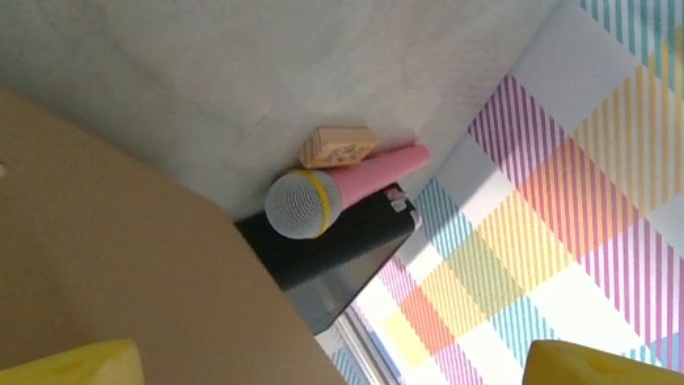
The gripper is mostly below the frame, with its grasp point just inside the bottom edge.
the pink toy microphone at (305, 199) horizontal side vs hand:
Left.
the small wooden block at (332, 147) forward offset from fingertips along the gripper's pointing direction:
0.267 m.
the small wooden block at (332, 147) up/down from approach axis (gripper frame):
Down by 0.072 m.
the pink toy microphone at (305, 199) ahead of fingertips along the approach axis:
0.251 m.
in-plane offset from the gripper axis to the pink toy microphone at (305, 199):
Left by 0.017 m; down by 0.105 m.
